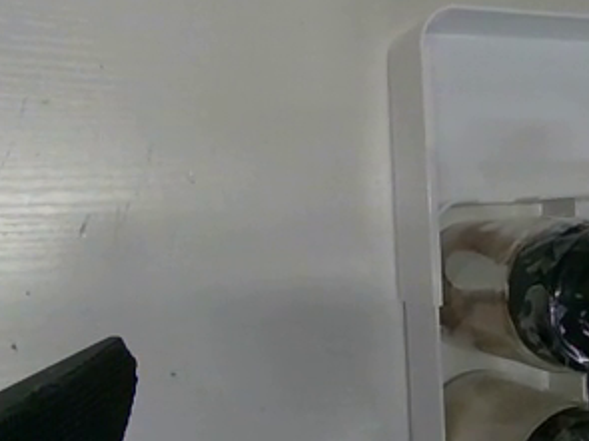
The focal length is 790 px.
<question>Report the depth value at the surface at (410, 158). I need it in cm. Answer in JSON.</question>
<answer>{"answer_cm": 36.4}</answer>
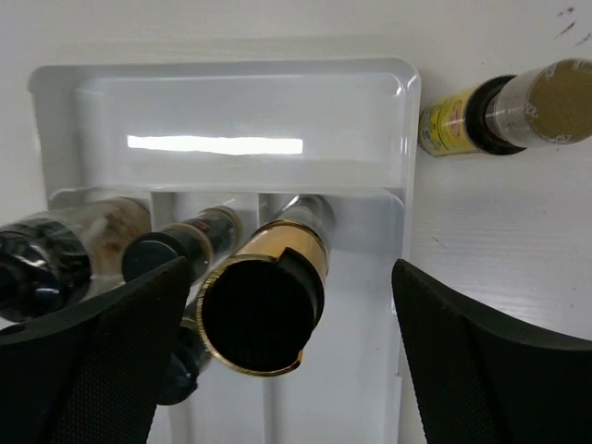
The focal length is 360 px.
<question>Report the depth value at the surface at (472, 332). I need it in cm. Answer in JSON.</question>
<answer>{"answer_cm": 7.8}</answer>
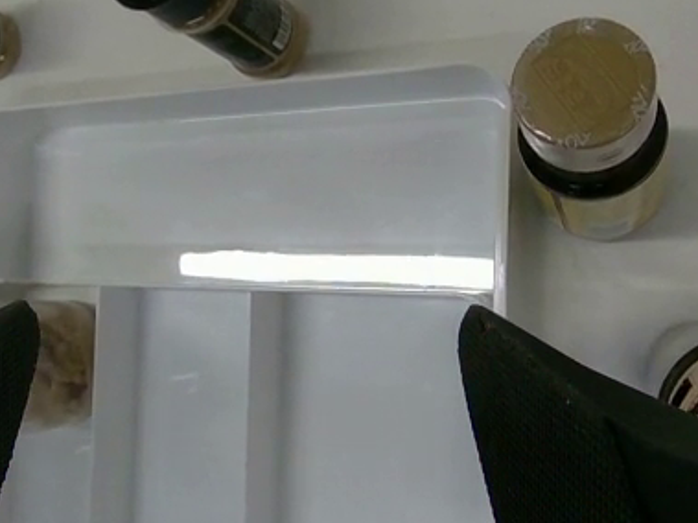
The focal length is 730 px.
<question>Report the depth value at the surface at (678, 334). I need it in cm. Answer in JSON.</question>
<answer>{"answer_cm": 27.7}</answer>
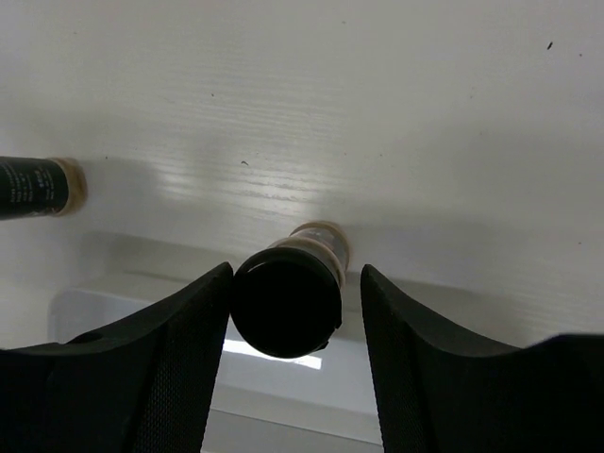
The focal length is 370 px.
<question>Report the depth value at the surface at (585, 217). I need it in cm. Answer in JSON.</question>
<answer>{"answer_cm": 20.8}</answer>
